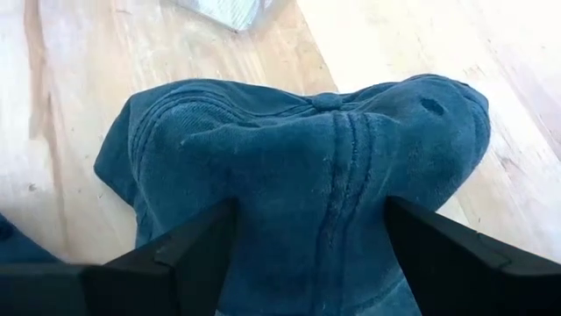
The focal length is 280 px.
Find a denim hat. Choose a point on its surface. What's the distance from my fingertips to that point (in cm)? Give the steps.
Where the fingertips would meet: at (309, 208), depth ≈ 10.9 cm
Denim hat: at (310, 156), depth ≈ 9.5 cm
Forward = object depth - fingertip depth = 9.5 - 10.9 = -1.4 cm
Right of the fingertips ≈ -0.1 cm
Down from the fingertips ≈ -1.9 cm
Straight-line distance = √(forward² + right² + down²) = √((-1.4)² + (-0.1)² + (-1.9)²) = 2.4 cm
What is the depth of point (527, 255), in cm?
6.2
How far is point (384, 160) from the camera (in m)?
0.098
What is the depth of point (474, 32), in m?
0.247
